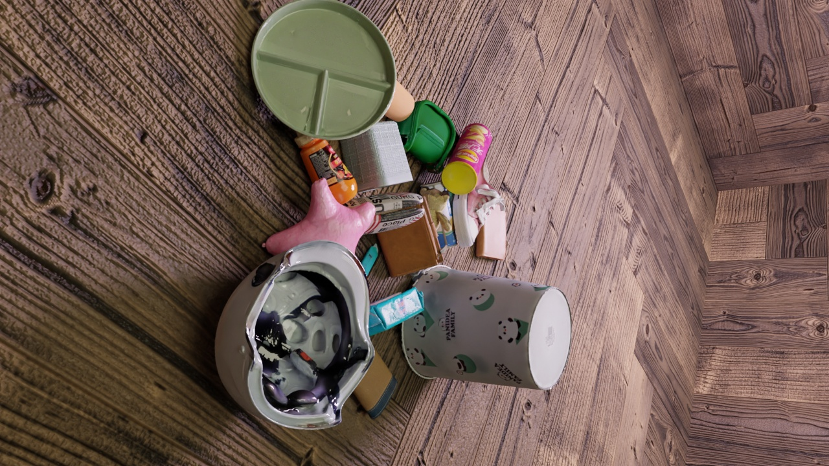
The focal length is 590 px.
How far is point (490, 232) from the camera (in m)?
1.37
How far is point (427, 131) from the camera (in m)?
1.14
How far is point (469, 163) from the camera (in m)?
1.21
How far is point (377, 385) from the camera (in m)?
1.01
